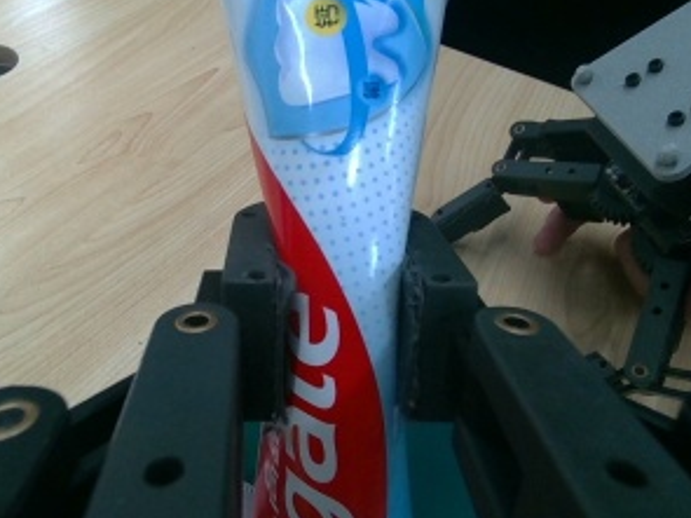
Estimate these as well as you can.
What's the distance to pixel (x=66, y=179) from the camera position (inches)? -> Around 10.6 inches.
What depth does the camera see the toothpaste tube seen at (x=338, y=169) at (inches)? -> About 3.3 inches from the camera.
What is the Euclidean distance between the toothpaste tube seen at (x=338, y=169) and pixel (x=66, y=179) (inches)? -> ~9.7 inches
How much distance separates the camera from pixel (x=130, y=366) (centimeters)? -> Roughly 20.9 centimeters from the viewpoint.
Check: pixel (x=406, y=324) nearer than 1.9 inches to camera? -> No
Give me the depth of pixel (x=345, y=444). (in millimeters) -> Its depth is about 90 millimeters.
